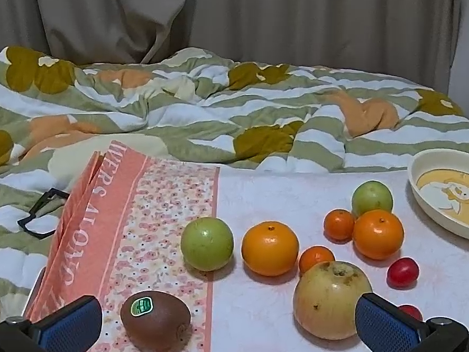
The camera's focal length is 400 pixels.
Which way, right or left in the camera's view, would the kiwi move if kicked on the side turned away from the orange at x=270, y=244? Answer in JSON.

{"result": "right"}

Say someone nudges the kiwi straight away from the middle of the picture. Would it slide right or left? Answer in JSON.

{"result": "left"}

